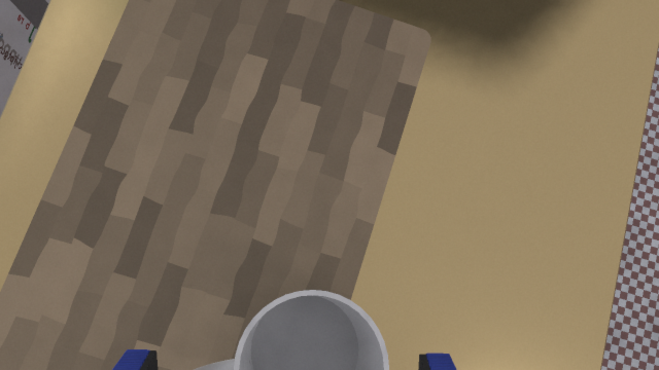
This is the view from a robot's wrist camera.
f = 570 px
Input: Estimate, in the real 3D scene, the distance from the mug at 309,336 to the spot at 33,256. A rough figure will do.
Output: Approximately 21 centimeters.
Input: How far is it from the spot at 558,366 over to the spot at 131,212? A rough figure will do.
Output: Approximately 35 centimeters.
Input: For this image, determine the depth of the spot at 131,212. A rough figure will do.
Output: Approximately 43 centimeters.
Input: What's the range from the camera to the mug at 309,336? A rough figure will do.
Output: Approximately 42 centimeters.
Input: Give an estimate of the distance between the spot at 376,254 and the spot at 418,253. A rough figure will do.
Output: Approximately 3 centimeters.
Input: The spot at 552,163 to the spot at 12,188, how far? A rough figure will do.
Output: Approximately 42 centimeters.
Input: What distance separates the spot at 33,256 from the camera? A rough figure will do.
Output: Approximately 42 centimeters.
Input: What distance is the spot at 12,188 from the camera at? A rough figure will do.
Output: Approximately 43 centimeters.
